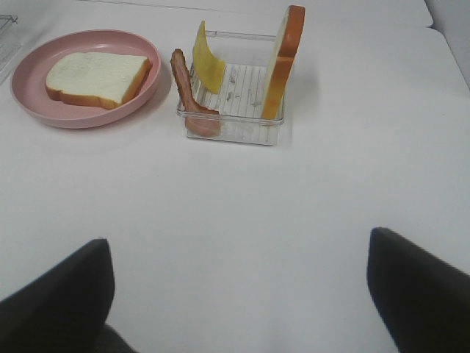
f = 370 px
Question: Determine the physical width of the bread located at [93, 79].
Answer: 13.0 cm

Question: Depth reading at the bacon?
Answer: 46.5 cm

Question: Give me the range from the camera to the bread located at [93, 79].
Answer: 51.4 cm

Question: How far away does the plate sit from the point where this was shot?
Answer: 53.4 cm

